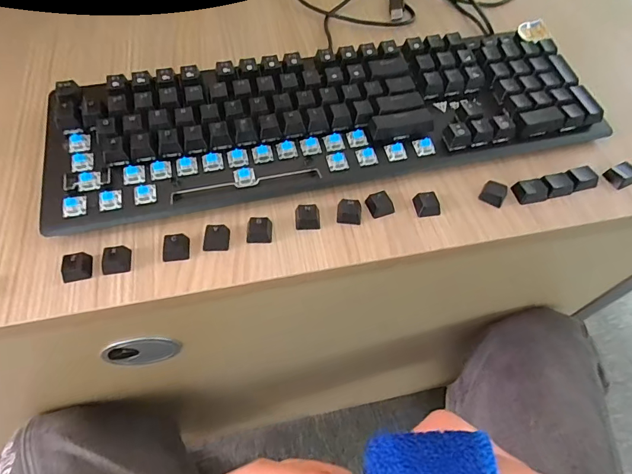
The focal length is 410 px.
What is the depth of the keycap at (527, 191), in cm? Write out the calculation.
Opposite edges: (514, 194), (548, 188)
True span ≈ 2.7 cm
Span in the image = √((548 − 514)² + (194 − 188)²) = 35 px
Depth = focal length × true span ÷ span in the image = 410 × 2.7 ÷ 35 = 31.6 cm
